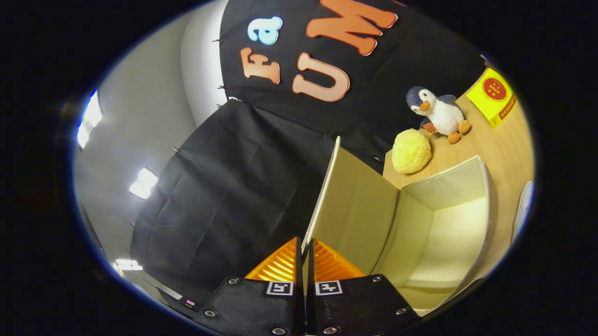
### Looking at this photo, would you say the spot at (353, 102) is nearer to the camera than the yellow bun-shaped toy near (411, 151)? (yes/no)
No

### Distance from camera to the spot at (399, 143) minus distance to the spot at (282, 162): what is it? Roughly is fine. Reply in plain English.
Estimated -57 cm.

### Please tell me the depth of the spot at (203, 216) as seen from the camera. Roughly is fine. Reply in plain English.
The spot at (203, 216) sits about 83 cm away.

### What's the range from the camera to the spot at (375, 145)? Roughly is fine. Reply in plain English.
Its depth is about 95 cm.

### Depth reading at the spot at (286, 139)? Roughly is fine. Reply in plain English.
The depth is 113 cm.

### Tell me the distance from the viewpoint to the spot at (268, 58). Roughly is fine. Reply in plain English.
Looks like 69 cm.

